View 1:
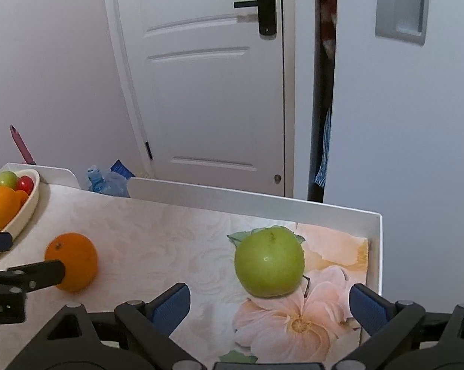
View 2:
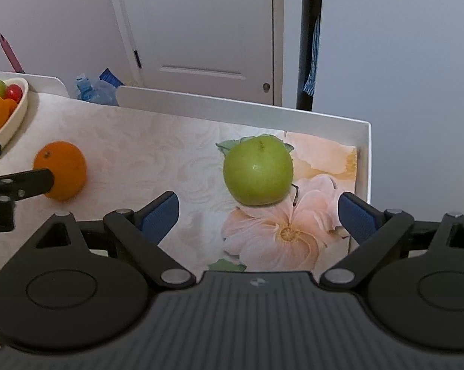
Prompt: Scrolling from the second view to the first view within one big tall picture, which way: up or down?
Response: up

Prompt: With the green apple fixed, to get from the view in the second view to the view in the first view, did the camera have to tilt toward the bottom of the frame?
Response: no

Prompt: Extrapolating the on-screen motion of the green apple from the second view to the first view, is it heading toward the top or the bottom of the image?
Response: the bottom

